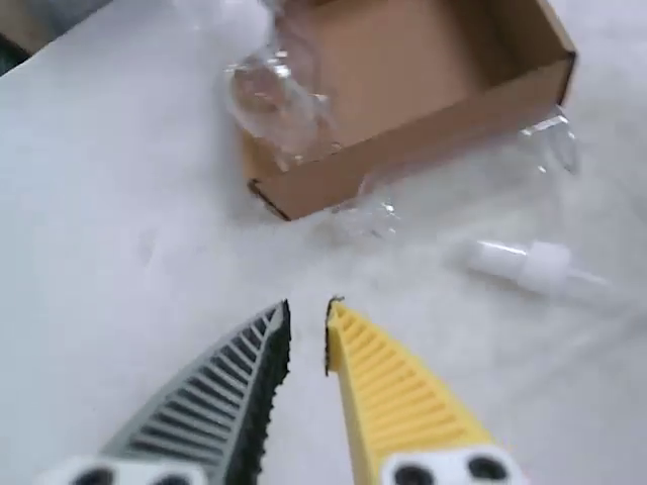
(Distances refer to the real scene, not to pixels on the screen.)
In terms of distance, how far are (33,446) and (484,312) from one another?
32.1 centimetres

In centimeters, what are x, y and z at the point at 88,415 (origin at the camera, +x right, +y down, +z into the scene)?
(-16.2, 11.7, 31.4)

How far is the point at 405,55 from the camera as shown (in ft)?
1.079

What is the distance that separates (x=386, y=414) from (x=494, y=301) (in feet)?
0.551

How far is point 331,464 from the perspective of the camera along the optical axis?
0.846 feet

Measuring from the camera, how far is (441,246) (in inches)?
10.31

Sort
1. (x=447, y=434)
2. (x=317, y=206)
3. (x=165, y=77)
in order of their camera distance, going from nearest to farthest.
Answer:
(x=447, y=434) < (x=317, y=206) < (x=165, y=77)

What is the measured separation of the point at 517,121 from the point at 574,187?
50 mm

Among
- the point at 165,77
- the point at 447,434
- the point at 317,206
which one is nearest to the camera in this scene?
the point at 447,434

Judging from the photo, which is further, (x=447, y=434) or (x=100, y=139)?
(x=100, y=139)

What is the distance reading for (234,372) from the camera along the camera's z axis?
0.334 ft

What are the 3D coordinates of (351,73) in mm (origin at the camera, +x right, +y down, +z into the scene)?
(20, -128, 342)

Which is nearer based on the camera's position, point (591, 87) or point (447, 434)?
point (447, 434)

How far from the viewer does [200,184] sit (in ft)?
1.126

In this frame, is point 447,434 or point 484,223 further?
point 484,223

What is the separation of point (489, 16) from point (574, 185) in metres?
0.145

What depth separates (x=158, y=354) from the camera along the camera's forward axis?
309 mm

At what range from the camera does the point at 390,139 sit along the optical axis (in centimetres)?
25.4

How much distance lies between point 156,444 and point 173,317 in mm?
244

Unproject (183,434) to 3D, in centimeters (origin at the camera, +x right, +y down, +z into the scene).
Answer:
(-2.6, 3.5, 8.5)

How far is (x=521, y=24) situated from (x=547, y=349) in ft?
0.618

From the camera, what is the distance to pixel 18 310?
372 millimetres

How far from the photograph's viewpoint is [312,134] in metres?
0.287
